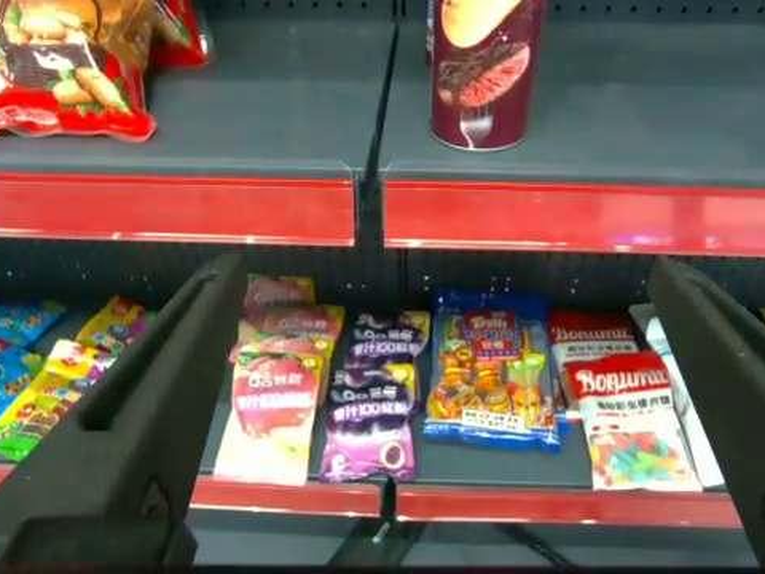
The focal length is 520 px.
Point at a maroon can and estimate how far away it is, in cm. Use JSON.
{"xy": [485, 72], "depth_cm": 30.3}
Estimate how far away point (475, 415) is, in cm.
63.0
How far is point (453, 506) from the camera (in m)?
0.614
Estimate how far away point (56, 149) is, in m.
0.347
